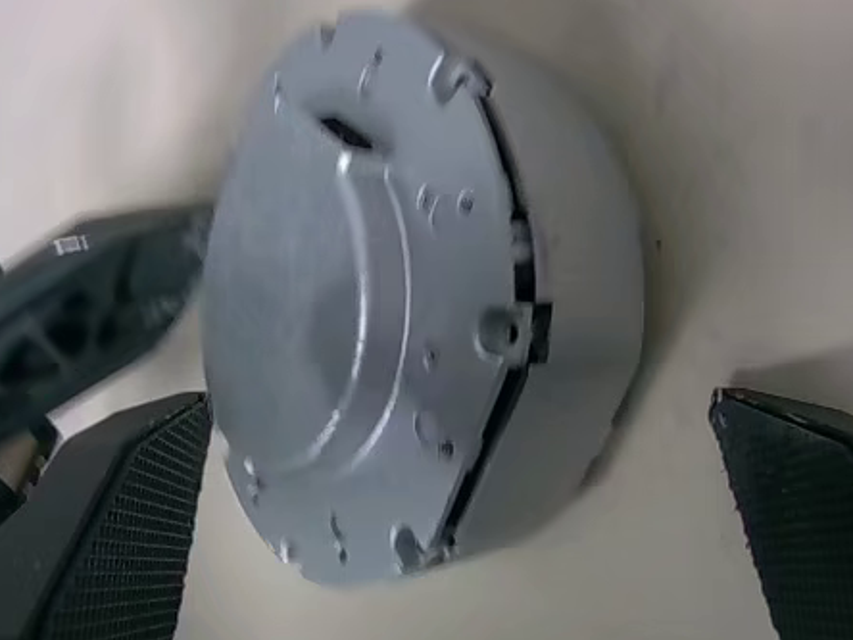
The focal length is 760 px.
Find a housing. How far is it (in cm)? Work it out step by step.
Location: (575, 275)
Edges: (422, 25), (422, 571)
Apparent span = 571 − 25 = 546 px
Actual span ≈ 6.9 cm
Distance from the camera = focal length × actual span ÷ apparent span = 760 × 6.9 ÷ 546 = 9.6 cm
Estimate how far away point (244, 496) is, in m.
0.13
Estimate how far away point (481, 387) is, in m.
0.09
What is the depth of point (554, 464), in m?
0.10
